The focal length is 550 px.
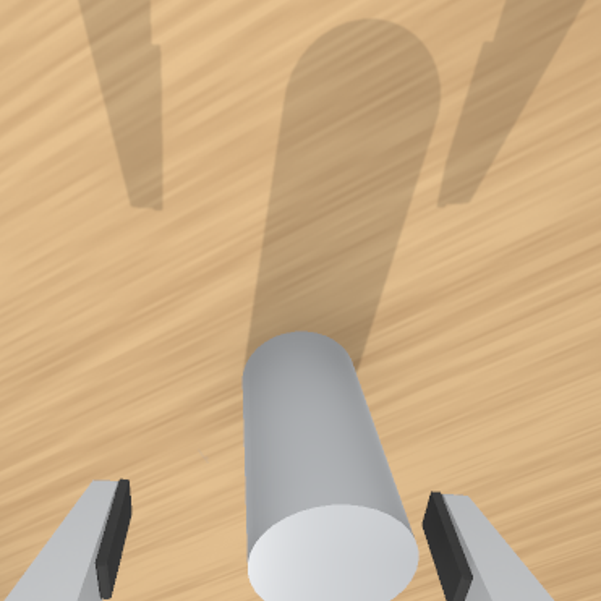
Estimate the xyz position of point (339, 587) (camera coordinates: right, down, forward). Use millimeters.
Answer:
(8, 61, 117)

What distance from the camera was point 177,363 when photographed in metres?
0.166

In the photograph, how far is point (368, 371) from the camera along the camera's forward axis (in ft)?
0.575

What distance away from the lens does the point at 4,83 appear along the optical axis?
12.6cm

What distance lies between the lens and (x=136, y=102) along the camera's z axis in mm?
132

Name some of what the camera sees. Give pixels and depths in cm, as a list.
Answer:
- cylinder (318, 485): 11.1 cm

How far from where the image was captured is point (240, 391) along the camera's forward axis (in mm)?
173

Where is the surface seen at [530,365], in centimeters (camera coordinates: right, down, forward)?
(7.2, 2.1, 18.1)

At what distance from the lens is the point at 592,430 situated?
0.643ft

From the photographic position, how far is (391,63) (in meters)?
0.135

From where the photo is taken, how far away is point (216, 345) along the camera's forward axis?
165 millimetres

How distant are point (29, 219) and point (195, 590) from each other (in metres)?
0.160
